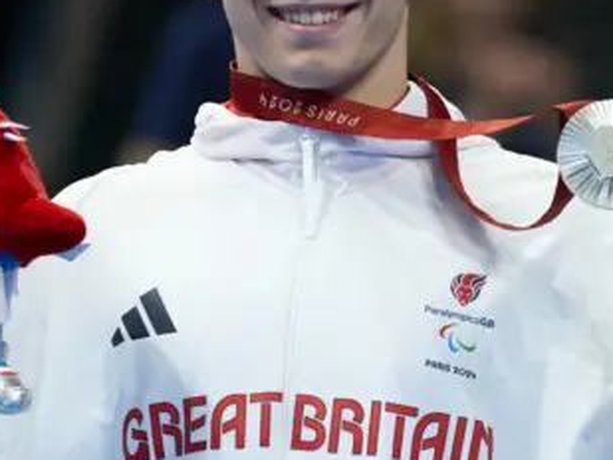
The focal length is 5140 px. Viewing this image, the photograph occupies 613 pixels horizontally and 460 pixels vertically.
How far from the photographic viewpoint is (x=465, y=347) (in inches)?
265

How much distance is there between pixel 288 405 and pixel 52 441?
33cm

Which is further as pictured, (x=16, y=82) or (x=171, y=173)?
(x=16, y=82)

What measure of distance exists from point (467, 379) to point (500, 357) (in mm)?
66

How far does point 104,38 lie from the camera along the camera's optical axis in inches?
719

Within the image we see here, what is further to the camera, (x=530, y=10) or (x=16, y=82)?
(x=16, y=82)

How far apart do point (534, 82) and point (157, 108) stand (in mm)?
1082

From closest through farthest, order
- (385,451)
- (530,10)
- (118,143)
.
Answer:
(385,451) < (530,10) < (118,143)

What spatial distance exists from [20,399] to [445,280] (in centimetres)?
78

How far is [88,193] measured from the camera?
7.04 m

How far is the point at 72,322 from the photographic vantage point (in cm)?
682

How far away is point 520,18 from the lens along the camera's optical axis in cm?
1344

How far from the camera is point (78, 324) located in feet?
22.3

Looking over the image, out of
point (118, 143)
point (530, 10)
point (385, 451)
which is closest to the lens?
point (385, 451)

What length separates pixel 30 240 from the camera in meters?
6.40

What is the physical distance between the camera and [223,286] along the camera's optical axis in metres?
6.75

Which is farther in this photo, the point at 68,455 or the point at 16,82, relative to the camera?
the point at 16,82

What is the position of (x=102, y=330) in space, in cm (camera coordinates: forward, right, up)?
(678, -27, -13)

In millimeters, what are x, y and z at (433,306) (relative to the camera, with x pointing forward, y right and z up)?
(6763, 167, -100)

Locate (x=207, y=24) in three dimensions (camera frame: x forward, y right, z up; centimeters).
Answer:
(1175, -23, 47)

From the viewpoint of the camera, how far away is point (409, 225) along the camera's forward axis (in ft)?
22.7

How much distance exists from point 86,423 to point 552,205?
0.68 metres

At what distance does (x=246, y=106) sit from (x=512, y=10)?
20.4 feet
